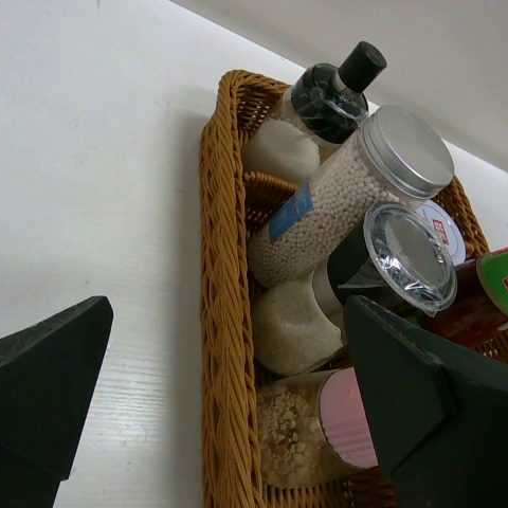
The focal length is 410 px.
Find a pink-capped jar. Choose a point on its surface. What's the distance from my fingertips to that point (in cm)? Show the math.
Where the fingertips would meet: at (225, 306), depth ≈ 14.9 cm
Pink-capped jar: at (313, 429), depth ≈ 20.8 cm
Ahead = object depth − fingertip depth = 20.8 − 14.9 = 5.9 cm
Right of the fingertips ≈ 4.3 cm
Down from the fingertips ≈ 6.9 cm
Distance = √(ahead² + right² + down²) = √(5.9² + 4.3² + 6.9²) = 10.0 cm
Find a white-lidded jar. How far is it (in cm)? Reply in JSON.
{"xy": [396, 161], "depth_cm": 21.1}
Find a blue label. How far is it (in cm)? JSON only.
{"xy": [300, 203], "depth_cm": 27.0}
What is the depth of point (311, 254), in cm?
27.3
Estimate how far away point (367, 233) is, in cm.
19.9
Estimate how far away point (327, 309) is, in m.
0.229
